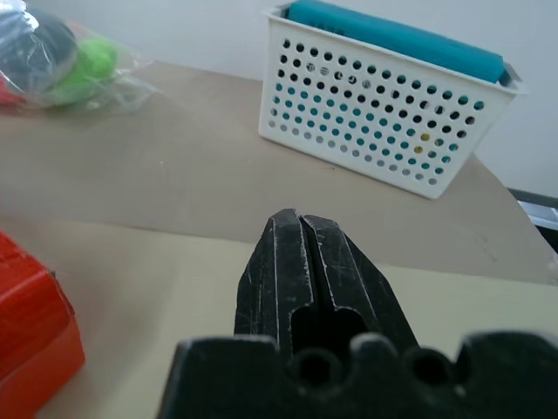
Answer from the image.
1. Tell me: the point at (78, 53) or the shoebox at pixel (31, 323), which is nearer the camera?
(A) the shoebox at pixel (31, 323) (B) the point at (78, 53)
(A)
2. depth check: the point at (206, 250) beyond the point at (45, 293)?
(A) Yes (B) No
(A)
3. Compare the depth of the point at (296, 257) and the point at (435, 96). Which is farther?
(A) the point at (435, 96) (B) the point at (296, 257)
(A)
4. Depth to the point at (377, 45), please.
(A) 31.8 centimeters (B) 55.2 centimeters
(A)
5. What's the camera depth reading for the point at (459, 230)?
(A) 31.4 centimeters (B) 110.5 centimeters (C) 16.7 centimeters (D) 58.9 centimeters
(A)
